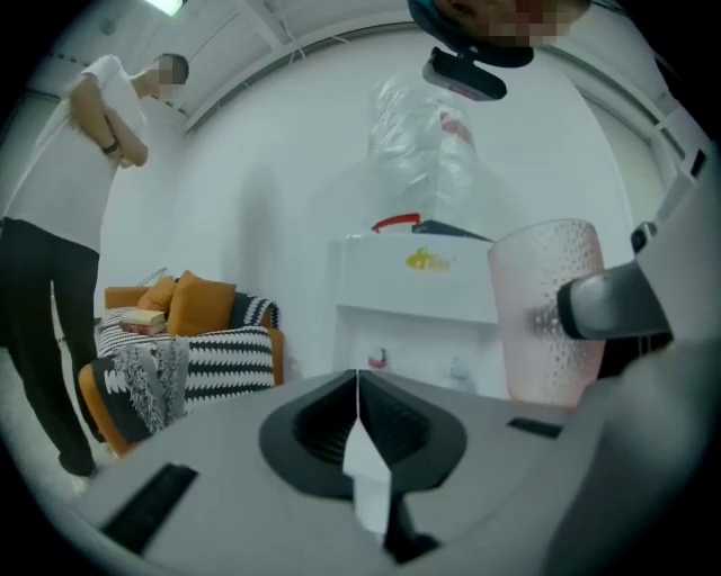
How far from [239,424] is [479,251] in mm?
254

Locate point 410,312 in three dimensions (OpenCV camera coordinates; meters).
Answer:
(0.065, 0.031, 0.211)

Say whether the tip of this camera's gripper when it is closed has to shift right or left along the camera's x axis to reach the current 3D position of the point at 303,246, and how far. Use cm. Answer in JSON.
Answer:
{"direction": "left", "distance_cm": 22.8}

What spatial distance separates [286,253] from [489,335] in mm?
702

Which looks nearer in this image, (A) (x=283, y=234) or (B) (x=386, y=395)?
(B) (x=386, y=395)

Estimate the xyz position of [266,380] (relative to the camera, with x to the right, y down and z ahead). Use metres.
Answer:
(-0.312, 0.312, 0.485)

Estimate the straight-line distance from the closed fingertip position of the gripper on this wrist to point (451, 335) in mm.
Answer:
166

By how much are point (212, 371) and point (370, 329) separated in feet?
1.465

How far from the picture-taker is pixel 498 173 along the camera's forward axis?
0.415 metres

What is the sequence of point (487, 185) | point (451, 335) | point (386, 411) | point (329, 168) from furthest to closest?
point (329, 168) > point (487, 185) > point (451, 335) > point (386, 411)

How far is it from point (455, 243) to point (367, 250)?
0.113 meters

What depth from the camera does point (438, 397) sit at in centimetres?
6.1

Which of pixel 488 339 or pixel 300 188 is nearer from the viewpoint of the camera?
pixel 488 339

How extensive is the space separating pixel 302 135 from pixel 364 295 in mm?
930

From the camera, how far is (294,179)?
658 millimetres

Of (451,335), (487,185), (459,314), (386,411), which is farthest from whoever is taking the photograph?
(487,185)

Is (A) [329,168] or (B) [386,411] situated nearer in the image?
(B) [386,411]

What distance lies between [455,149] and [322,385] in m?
0.381

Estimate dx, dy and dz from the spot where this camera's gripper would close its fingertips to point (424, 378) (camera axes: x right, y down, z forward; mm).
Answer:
(91, 87, 124)

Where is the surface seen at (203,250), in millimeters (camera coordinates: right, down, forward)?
(-1060, -254, 898)

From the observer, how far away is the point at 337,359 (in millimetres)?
257

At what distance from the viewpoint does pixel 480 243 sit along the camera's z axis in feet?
0.601

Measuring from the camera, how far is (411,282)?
208mm

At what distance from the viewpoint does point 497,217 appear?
16.80 inches

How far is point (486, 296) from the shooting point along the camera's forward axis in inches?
7.17

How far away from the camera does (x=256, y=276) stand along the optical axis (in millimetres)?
719

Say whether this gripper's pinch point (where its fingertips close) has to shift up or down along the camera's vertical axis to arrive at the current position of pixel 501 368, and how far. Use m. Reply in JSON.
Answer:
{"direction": "down", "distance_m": 0.065}
